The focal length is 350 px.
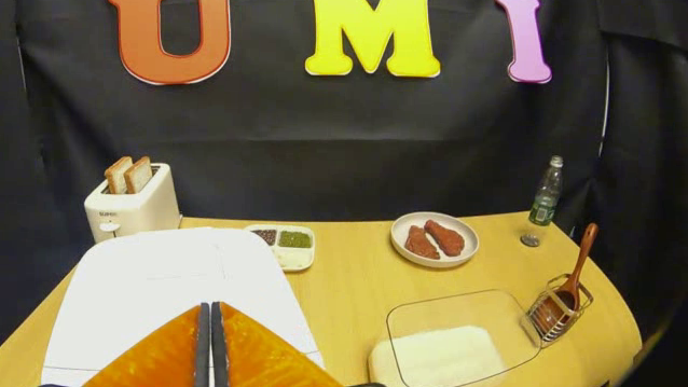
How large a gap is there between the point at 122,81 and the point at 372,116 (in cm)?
62.7

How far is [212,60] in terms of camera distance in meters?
0.699

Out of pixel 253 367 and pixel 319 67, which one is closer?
pixel 253 367

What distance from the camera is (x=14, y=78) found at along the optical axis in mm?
482

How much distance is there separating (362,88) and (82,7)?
0.740 meters

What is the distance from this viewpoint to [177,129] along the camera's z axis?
2.432ft

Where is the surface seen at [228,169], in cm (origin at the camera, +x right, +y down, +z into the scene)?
(-28.8, -6.6, 82.0)

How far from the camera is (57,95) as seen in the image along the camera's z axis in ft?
1.961

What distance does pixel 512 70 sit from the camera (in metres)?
0.846

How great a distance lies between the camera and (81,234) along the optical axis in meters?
0.804

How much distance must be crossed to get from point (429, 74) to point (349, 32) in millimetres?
238

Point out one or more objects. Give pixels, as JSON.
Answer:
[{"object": "white rice cooker", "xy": [170, 281]}]

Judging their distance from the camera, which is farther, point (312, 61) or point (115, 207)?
point (312, 61)

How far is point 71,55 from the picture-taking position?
56.5 cm

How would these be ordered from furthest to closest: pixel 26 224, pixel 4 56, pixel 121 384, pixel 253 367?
pixel 26 224 > pixel 4 56 > pixel 253 367 > pixel 121 384

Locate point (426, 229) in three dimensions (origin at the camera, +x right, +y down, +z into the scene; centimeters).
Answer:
(19.4, 9.3, 77.7)

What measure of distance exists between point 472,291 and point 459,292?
0.093 ft

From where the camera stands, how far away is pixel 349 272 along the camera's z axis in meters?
0.637
